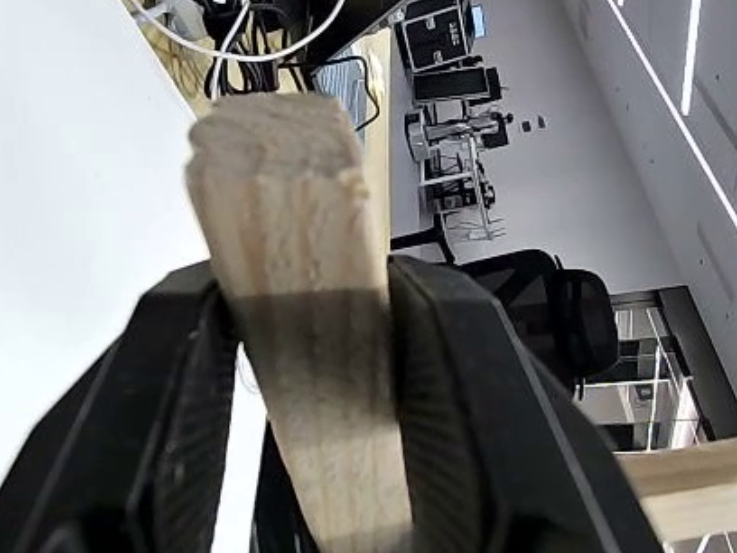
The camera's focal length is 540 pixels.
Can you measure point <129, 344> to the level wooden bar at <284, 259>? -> 0.023 m.
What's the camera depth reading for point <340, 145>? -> 0.075 m.
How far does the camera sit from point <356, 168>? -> 0.072 m.
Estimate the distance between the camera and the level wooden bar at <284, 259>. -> 0.076 m.
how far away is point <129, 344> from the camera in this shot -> 0.066 m.
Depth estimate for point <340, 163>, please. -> 0.072 m.
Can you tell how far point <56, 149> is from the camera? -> 0.281 m.
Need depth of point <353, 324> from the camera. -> 0.081 m.
